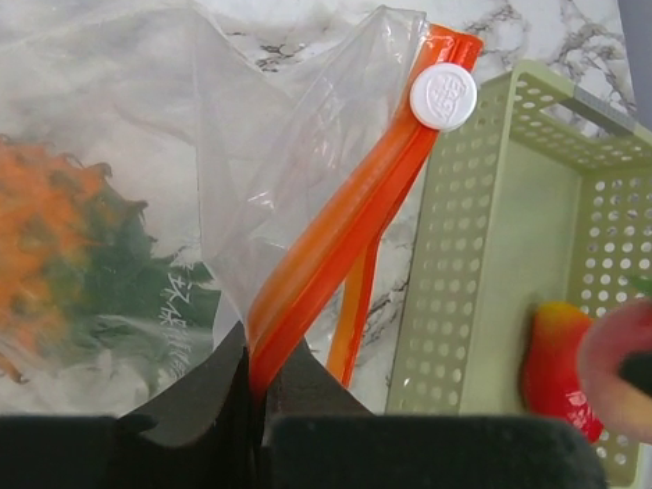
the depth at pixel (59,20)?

30.2cm

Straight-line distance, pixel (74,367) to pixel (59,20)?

19.7cm

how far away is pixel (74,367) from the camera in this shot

29.3cm

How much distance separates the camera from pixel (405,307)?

42.3cm

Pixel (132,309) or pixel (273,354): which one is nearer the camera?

pixel (273,354)

